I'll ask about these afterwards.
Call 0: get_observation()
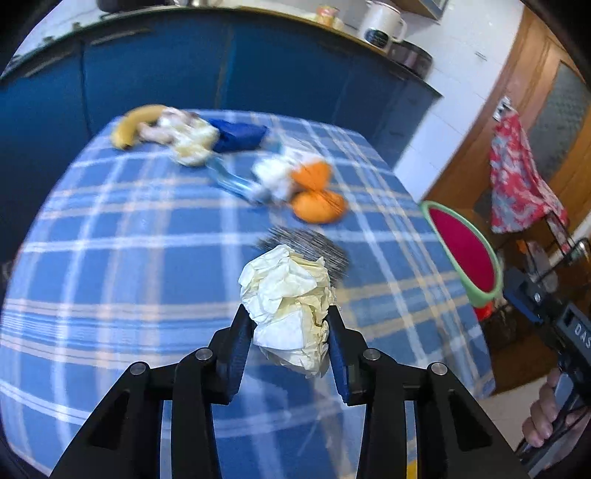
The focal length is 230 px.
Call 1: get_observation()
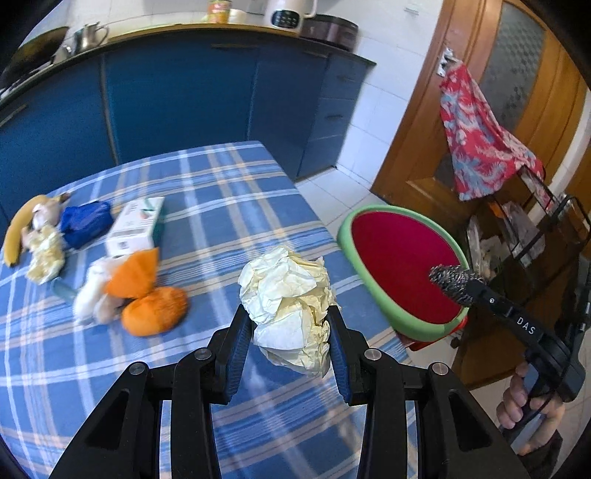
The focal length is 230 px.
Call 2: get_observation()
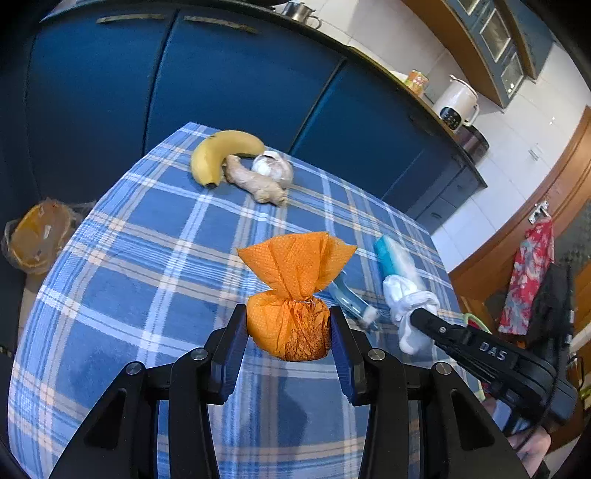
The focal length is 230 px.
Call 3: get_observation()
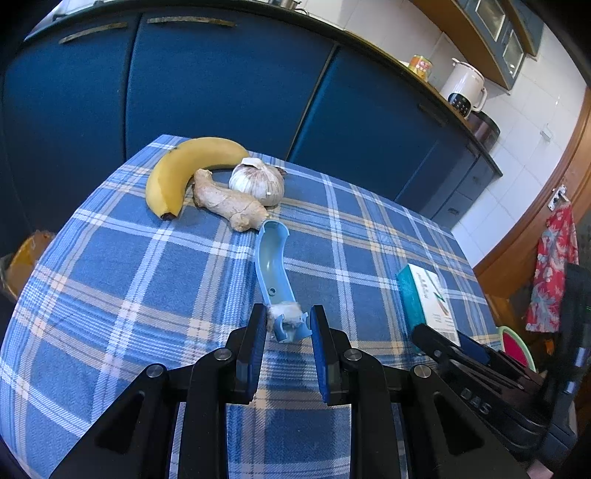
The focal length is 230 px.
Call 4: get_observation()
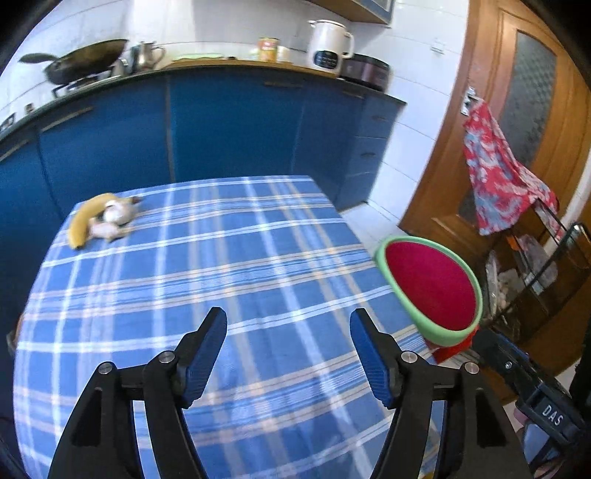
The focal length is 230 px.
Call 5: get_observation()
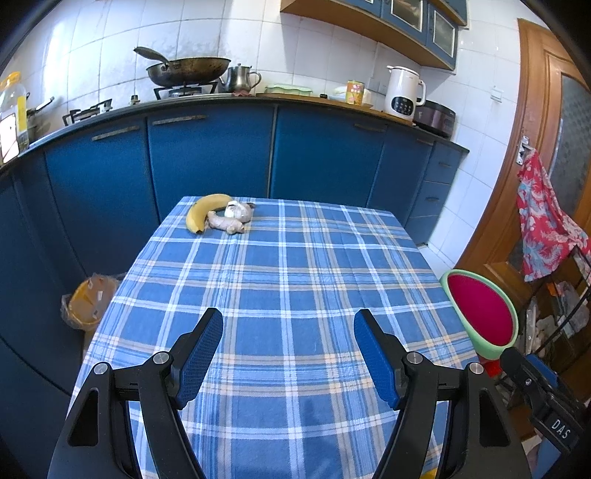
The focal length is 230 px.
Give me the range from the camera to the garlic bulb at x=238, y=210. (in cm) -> About 43.2 cm.
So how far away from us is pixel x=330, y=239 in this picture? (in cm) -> About 43.5 cm.
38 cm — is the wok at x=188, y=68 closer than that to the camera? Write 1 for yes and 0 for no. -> 0
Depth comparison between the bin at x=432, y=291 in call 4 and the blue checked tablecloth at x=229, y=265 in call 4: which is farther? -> The bin.
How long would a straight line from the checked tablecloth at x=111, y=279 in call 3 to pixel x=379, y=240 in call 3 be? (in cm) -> About 26.2 cm.
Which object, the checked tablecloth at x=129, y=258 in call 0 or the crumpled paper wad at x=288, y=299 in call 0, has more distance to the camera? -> The checked tablecloth.
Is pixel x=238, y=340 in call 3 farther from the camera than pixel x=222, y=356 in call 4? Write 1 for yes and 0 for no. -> 0
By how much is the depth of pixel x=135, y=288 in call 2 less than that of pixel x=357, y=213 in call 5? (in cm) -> 40.8 cm.
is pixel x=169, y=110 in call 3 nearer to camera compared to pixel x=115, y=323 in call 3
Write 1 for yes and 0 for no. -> 0
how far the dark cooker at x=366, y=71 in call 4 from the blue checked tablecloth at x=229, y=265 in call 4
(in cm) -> About 130.1 cm.
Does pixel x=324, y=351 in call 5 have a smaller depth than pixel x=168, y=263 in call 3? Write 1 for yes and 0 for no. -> 0
